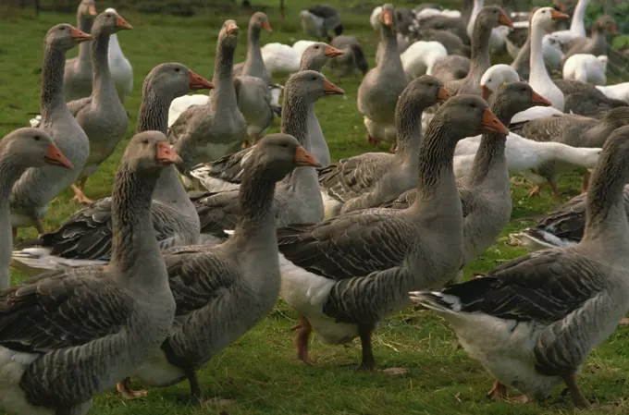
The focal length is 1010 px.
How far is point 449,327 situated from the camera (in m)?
7.82

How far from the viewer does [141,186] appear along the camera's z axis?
5.69 meters

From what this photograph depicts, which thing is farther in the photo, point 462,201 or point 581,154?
point 581,154

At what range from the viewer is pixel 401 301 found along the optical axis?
6891mm

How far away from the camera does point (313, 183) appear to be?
8.25 metres

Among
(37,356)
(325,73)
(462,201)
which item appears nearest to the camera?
(37,356)

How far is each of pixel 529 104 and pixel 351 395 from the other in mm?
3842

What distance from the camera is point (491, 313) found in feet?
19.3

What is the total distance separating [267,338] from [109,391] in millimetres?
1512

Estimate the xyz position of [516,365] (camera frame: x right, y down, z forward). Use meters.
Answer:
(1.20, 0.94, 5.97)

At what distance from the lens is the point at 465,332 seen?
5973mm

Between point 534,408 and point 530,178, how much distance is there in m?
5.69

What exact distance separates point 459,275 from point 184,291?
3148mm

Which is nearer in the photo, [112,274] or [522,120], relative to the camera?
[112,274]

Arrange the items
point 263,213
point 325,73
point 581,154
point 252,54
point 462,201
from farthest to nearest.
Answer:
point 325,73 → point 252,54 → point 581,154 → point 462,201 → point 263,213

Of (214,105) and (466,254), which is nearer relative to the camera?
(466,254)

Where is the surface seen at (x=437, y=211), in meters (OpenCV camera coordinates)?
(0.84, 0.03, 6.94)

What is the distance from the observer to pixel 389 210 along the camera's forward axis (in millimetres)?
7203

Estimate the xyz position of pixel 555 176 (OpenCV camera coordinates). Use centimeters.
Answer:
(266, -35, 1115)

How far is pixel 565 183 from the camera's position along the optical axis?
41.1ft

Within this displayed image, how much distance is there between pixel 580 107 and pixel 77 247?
8.65 metres

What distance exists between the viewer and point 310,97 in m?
8.88

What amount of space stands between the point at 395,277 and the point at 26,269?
2515 millimetres
